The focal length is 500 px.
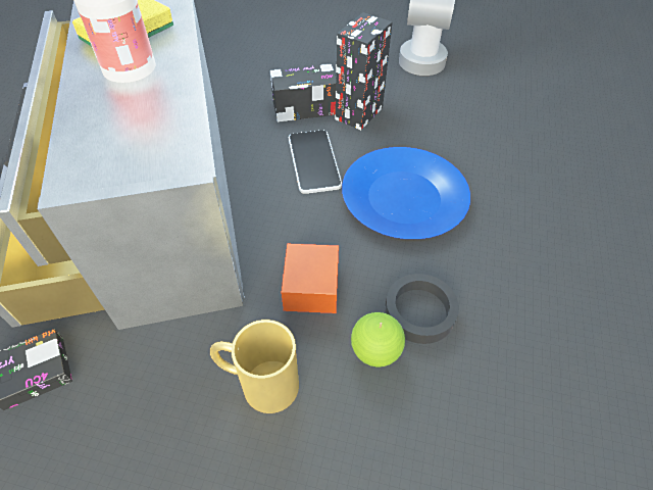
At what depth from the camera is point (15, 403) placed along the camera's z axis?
62.3 cm

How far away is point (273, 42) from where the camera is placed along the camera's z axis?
1.159m

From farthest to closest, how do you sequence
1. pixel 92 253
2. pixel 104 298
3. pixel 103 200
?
pixel 104 298 > pixel 92 253 > pixel 103 200

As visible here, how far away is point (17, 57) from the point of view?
1.114 metres

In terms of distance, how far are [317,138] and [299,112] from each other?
76mm

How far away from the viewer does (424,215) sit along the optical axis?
2.699ft

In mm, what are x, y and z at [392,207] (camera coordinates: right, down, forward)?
(111, -63, 834)

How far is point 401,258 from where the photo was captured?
77.3 cm

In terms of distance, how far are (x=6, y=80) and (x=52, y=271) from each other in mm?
583

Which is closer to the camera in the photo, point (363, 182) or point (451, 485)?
point (451, 485)

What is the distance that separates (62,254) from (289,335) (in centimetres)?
28.8

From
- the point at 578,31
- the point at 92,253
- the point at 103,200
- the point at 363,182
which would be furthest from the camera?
the point at 578,31

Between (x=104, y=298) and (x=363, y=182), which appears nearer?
(x=104, y=298)

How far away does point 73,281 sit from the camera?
633 millimetres

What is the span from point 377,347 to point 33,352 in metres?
0.444

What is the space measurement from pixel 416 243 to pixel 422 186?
0.414ft

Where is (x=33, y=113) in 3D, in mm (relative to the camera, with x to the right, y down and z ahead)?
(-374, -167, 631)

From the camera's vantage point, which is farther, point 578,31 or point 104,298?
point 578,31

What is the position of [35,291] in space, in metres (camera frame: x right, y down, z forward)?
(-0.371, 0.059, 0.632)

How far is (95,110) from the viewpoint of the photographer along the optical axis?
0.596m

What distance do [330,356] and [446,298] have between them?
0.609 ft

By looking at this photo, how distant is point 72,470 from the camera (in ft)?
1.903

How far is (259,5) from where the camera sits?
1267 mm
